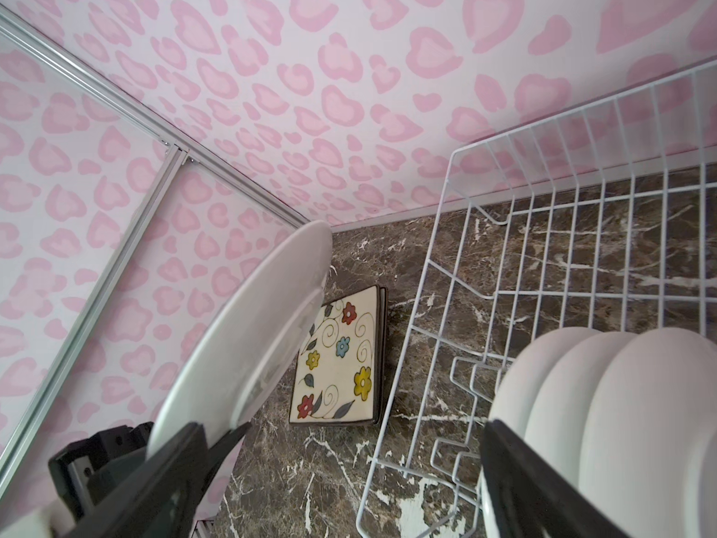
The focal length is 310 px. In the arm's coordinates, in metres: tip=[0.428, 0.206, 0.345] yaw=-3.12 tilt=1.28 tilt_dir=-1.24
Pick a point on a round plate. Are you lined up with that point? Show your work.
Round plate: pixel (683, 448)
Where the gripper would land if it went straight down: (613, 504)
Gap right in the picture: about 0.069 m
Gap up in the picture: about 0.013 m
Picture right, in the arm's axes = (cos(yaw), sin(yaw)) = (cos(-3.12), sin(-3.12)) = (-1.000, -0.022)
Picture up, in the arm's axes = (-sin(yaw), cos(yaw)) = (0.022, -1.000)
Move = gap right * picture right + gap up * picture up = 0.069 * (-1.000, -0.022) + 0.013 * (0.022, -1.000) = (-0.069, -0.015) m
Target = tip + move = (0.428, 0.206) + (-0.069, -0.015) = (0.359, 0.191) m
Length of the move = sqrt((-0.069)^2 + (-0.015)^2) = 0.071 m
Lined up (within 0.02 m)? 0.071 >= 0.02, so no
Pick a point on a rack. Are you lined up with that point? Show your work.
Rack: pixel (613, 228)
Where the gripper would land if it went straight down: (613, 504)
Gap right in the picture: about 0.110 m
Gap up in the picture: about 0.239 m
Picture right, in the arm's axes = (cos(yaw), sin(yaw)) = (cos(-3.12), sin(-3.12)) = (-1.000, -0.022)
Picture up, in the arm's axes = (-sin(yaw), cos(yaw)) = (0.022, -1.000)
Move = gap right * picture right + gap up * picture up = 0.110 * (-1.000, -0.022) + 0.239 * (0.022, -1.000) = (-0.105, -0.241) m
Target = tip + move = (0.428, 0.206) + (-0.105, -0.241) = (0.323, -0.035) m
Length of the move = sqrt((-0.105)^2 + (-0.241)^2) = 0.263 m
Lined up (within 0.02 m)? 0.263 >= 0.02, so no
